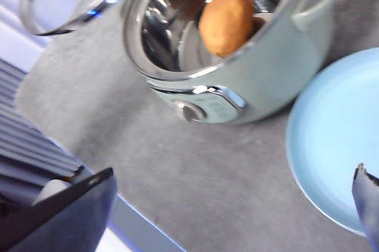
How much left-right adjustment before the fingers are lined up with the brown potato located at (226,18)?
1.0 centimetres left.
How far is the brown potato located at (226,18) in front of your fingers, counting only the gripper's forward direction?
~30.0 centimetres.
